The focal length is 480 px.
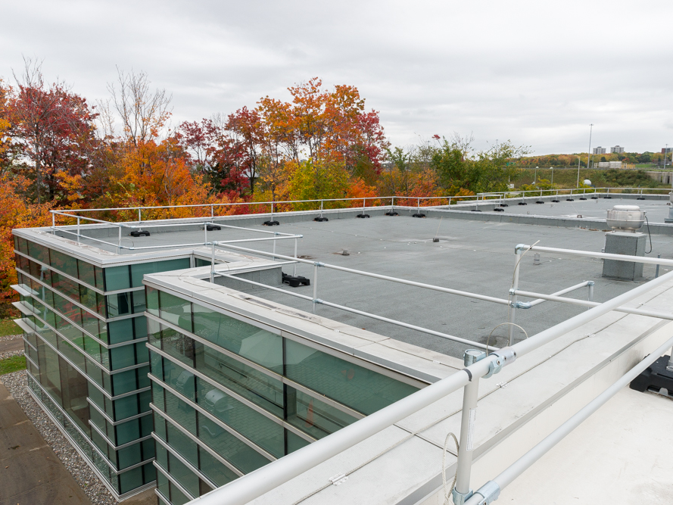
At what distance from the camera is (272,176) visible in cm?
3904

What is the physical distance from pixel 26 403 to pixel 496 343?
77.4ft

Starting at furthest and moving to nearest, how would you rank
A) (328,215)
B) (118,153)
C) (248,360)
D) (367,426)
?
(118,153) > (328,215) > (248,360) > (367,426)

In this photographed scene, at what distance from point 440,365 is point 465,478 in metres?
3.03

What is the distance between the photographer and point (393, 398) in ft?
17.2

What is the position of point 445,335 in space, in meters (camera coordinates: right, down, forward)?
(1.17, 0.89, 5.16)

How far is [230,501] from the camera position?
111 cm

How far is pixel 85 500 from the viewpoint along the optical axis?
16.2 m

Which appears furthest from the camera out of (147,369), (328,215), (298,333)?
(328,215)

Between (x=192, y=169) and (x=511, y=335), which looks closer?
(x=511, y=335)

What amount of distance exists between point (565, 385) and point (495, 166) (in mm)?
40241

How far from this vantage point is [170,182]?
3299 centimetres

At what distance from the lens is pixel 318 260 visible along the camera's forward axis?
11.8m

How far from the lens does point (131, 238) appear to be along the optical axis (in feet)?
52.9

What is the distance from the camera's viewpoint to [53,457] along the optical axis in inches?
729

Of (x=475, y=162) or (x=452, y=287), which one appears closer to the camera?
(x=452, y=287)

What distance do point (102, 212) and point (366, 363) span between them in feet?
106

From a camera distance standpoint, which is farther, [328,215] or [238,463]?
[328,215]

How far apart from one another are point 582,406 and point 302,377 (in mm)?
3942

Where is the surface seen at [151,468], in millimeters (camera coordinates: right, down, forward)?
(-6158, 7166, 16225)

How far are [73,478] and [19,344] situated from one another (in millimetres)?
14021

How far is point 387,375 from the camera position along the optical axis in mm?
5136

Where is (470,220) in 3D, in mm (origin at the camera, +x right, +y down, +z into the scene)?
(6039, -1435, 21738)
